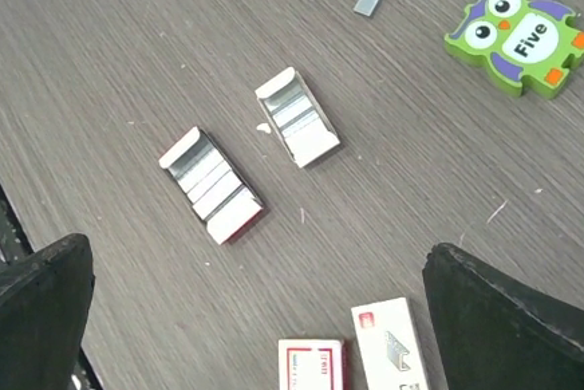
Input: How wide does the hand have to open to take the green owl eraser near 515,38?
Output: 68 millimeters.
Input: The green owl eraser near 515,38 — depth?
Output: 330 millimeters.
